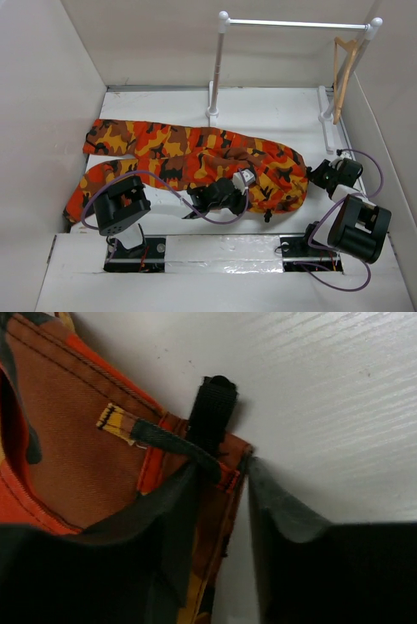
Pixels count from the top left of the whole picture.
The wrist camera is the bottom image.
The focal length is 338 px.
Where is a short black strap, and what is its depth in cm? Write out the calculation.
Pixel: (213, 410)
Edges: (193, 407), (229, 419)
Size in the image = sqrt((229 - 193)^2 + (419 - 407)^2) = 38 px
Real size ≈ 1.5 cm
Depth = focal length * real size / size in the image = 338 * 1.5 / 38 = 13.3 cm
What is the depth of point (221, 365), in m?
0.159
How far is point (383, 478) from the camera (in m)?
0.135
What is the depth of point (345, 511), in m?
0.141
